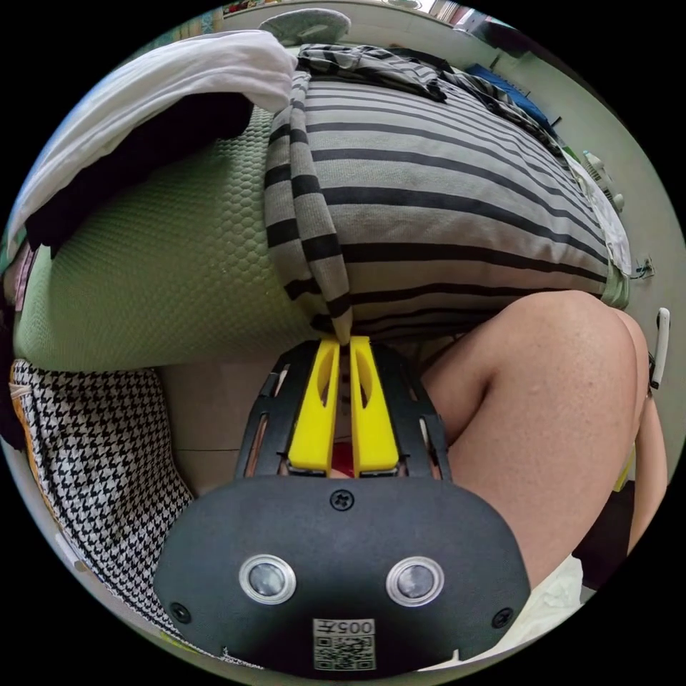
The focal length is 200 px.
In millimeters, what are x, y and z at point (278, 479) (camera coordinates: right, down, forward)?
(-20, 39, 50)

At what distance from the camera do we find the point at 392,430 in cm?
7.4

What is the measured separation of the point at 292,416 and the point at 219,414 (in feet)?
2.179

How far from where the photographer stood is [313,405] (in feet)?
0.269

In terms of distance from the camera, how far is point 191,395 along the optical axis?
1.841ft

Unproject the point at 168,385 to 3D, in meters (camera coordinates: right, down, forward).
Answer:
(-0.638, 0.132, 0.545)

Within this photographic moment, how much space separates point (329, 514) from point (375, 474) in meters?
0.024

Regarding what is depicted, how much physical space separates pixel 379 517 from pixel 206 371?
28.13 inches

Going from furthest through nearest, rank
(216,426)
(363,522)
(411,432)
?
(216,426) > (411,432) > (363,522)

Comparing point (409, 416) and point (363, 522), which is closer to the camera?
point (363, 522)

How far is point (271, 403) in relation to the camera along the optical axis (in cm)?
8.0

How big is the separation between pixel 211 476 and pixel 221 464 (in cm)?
7.9

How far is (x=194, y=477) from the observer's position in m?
0.529

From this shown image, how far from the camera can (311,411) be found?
0.261ft

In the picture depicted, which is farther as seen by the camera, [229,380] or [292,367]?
[229,380]

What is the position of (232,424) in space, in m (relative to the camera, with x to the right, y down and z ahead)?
(-0.373, 0.249, 0.574)

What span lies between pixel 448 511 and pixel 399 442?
0.031 metres

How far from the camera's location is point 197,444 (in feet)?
1.802

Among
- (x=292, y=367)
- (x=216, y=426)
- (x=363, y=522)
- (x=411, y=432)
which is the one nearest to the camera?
(x=363, y=522)

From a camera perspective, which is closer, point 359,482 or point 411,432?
point 359,482

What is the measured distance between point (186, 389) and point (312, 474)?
74.2cm

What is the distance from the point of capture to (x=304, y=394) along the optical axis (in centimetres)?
8.6

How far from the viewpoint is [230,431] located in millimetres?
570
